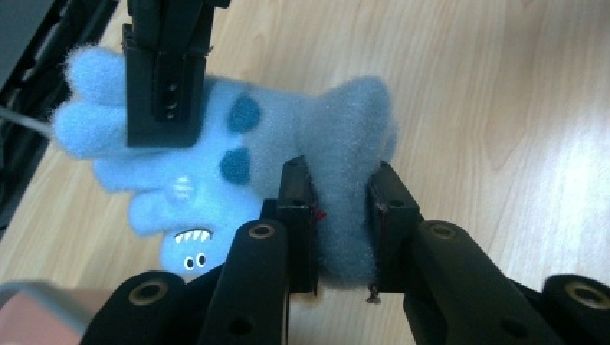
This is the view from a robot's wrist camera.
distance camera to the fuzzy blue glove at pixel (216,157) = 10.3 cm
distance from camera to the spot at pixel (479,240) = 19.2 cm
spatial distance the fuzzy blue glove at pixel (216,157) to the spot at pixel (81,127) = 4.9 cm
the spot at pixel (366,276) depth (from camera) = 8.2 cm
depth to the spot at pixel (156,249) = 27.7 cm
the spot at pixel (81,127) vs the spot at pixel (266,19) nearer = The spot at pixel (81,127)
